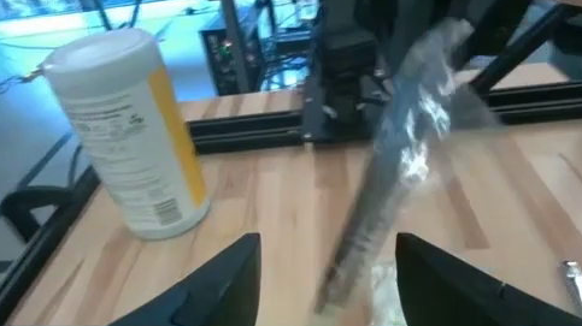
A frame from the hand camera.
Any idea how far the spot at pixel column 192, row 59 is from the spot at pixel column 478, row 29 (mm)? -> 3301 millimetres
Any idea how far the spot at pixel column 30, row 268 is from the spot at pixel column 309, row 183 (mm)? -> 334 millimetres
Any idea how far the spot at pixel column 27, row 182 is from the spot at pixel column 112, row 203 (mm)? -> 2068 millimetres
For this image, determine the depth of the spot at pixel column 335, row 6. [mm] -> 463 millimetres
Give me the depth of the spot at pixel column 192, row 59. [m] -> 3.250 metres
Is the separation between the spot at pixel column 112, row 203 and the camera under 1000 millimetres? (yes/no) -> yes
